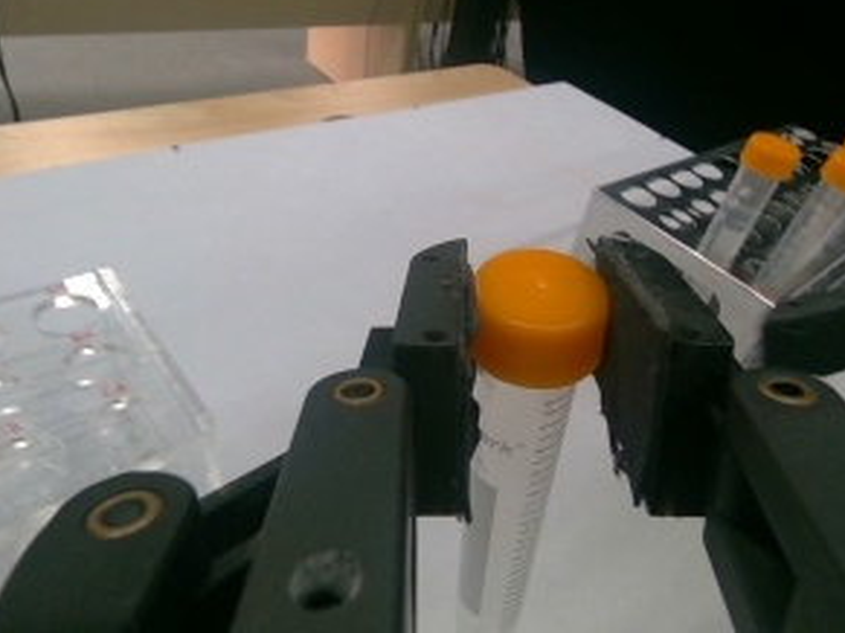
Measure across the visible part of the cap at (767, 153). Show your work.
Actual span ≈ 2.1 cm
Edge pixels: (746, 143), (793, 166)
Span in the image = √((793 - 746)² + (166 - 143)²) = 52 px
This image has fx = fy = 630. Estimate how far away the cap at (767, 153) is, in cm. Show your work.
Depth = focal length · actual span / span in the image = 630 · 2.1 / 52 = 25.4 cm
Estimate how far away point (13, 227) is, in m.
0.315
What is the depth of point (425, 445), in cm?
8.1
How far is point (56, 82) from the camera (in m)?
1.840
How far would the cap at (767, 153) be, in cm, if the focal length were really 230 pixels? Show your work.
Depth = focal length · actual span / span in the image = 230 · 2.1 / 52 = 9.3 cm
